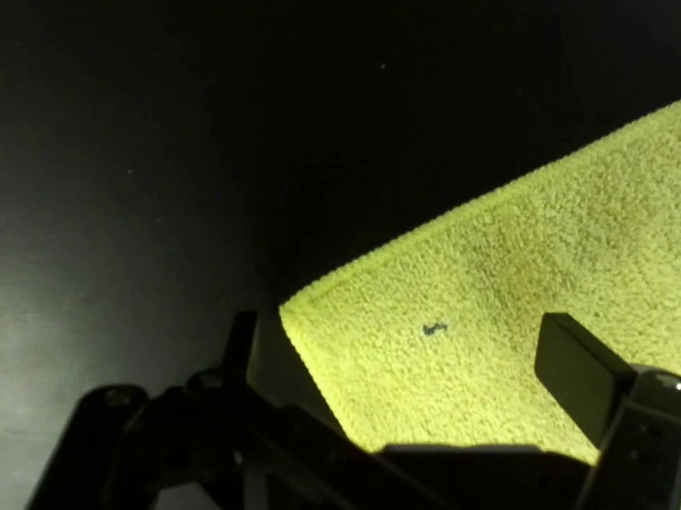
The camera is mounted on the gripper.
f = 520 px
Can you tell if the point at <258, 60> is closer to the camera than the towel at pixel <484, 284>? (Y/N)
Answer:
Y.
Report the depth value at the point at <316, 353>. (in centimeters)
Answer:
18.5
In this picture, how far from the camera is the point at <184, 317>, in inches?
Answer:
6.9
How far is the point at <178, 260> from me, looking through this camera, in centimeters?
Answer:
17.0
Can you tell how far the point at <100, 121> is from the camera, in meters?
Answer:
0.157
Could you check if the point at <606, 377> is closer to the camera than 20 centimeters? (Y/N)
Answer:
Y.
